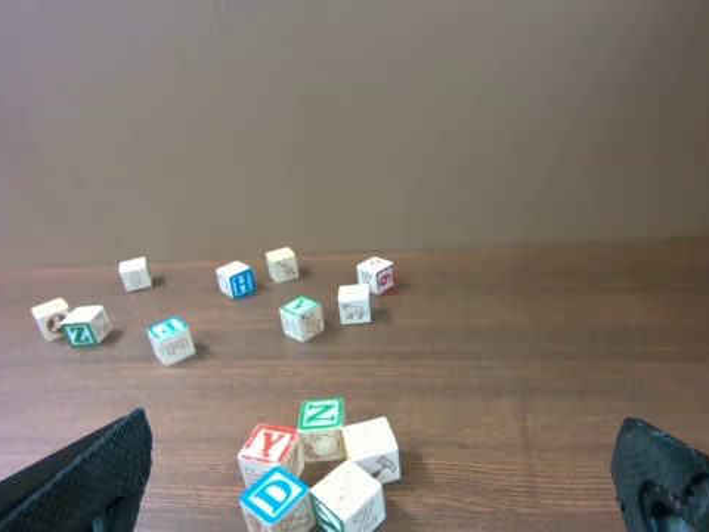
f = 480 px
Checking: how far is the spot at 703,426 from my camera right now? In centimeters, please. 31.7
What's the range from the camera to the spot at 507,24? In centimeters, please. 49.7
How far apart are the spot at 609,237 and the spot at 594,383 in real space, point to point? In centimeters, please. 29.4
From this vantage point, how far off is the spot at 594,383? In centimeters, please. 36.8
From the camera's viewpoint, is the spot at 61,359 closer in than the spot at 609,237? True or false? True.
